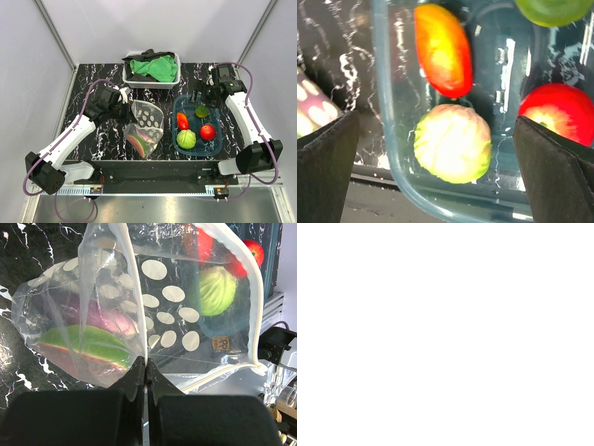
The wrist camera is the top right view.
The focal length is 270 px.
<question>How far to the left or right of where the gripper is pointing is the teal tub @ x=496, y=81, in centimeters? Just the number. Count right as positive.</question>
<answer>+7.6</answer>
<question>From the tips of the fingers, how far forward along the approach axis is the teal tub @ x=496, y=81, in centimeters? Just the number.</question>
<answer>13.7</answer>
